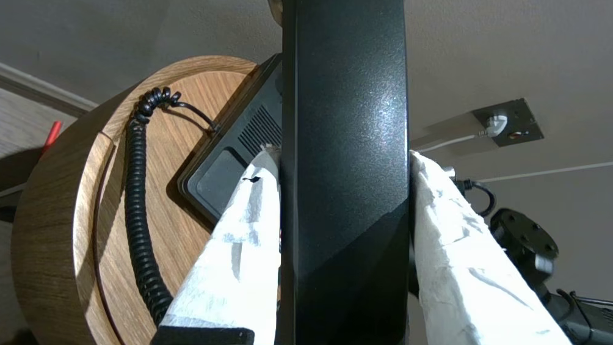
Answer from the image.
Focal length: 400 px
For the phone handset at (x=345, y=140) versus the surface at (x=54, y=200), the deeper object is the surface at (x=54, y=200).
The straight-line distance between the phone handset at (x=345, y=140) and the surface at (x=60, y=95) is 822 mm.
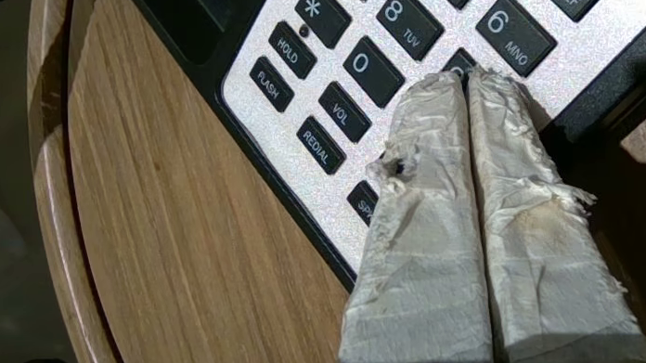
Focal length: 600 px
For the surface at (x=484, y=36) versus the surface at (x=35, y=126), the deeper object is the surface at (x=35, y=126).
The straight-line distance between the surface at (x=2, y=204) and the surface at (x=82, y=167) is 244 mm.
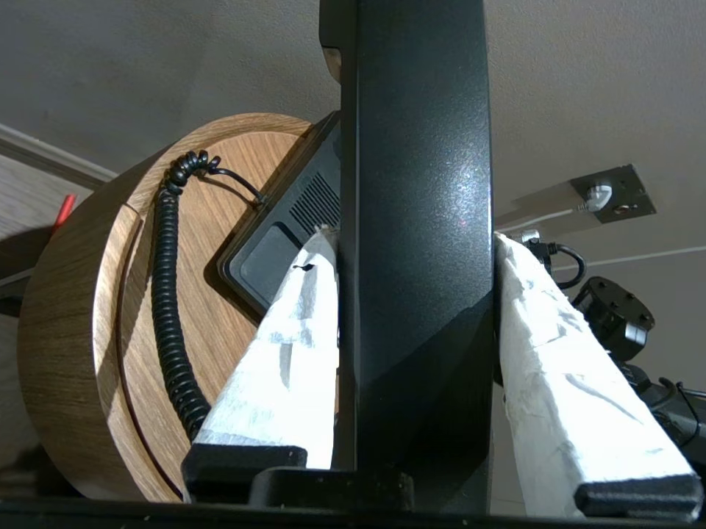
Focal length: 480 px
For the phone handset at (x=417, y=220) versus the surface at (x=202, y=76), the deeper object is the surface at (x=202, y=76).
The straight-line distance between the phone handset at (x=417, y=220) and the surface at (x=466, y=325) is 24 mm.
